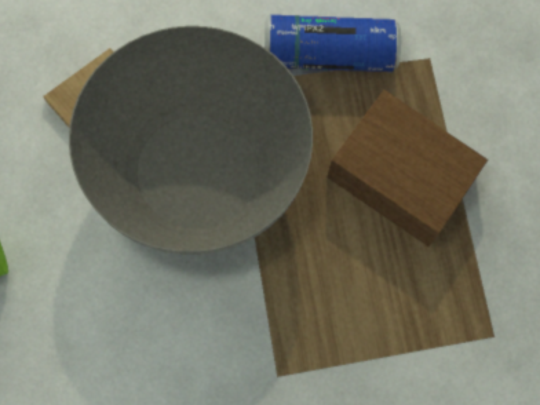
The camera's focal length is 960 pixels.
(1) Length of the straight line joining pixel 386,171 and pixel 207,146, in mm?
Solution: 179 millimetres
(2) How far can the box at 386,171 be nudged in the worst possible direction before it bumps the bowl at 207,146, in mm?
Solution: 32 millimetres
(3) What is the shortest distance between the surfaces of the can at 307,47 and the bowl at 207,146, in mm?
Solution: 39 millimetres
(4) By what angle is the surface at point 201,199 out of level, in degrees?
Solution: 0 deg
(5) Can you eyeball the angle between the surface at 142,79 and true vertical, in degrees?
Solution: 25 deg
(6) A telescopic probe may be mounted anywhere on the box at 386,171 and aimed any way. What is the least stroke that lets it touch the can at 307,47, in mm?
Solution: 33 millimetres
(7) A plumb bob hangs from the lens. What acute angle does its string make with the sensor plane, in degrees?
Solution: 74 deg
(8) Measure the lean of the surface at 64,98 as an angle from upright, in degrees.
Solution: 90 deg
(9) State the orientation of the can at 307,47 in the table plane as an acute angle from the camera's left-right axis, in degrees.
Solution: 1 deg
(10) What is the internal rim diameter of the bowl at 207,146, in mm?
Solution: 205 millimetres
